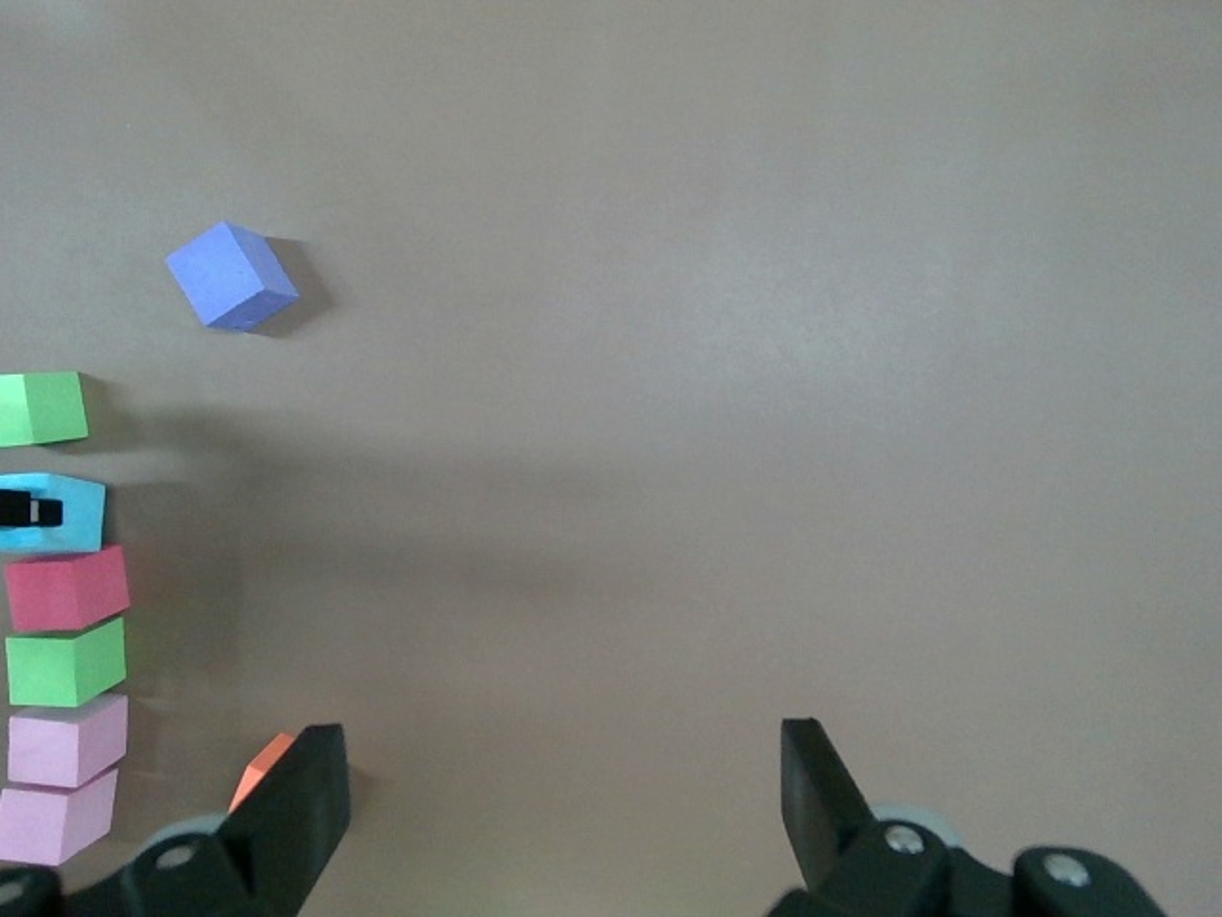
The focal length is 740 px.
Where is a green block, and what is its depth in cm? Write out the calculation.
Location: (58, 669)
Edge pixels: (62, 635), (74, 706)
Size in the image = √((74 - 62)² + (706 - 635)²) = 72 px
Physical size ≈ 6.3 cm
Distance = focal length × physical size / size in the image = 740 × 6.3 / 72 = 64.8 cm
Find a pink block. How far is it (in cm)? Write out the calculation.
Location: (58, 746)
Edge pixels: (67, 709), (67, 788)
Size in the image = 788 - 709 = 79 px
Physical size ≈ 6.7 cm
Distance = focal length × physical size / size in the image = 740 × 6.7 / 79 = 62.8 cm
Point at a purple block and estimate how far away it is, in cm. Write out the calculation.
Location: (231, 276)
Edge pixels: (192, 302), (273, 252)
Size in the image = √((273 - 192)² + (302 - 252)²) = 95 px
Physical size ≈ 7.6 cm
Distance = focal length × physical size / size in the image = 740 × 7.6 / 95 = 59.2 cm
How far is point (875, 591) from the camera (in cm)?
63.9
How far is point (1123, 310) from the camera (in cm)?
59.8
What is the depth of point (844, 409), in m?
0.623
